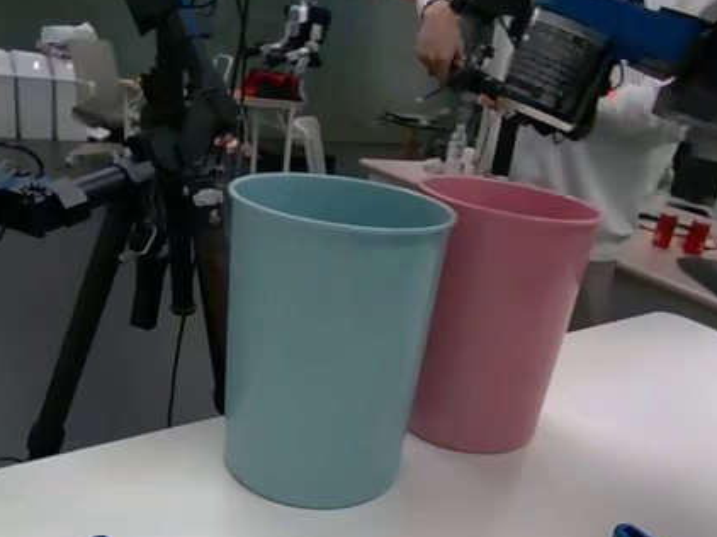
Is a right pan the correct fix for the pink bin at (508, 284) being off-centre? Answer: yes
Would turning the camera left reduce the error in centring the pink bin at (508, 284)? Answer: no
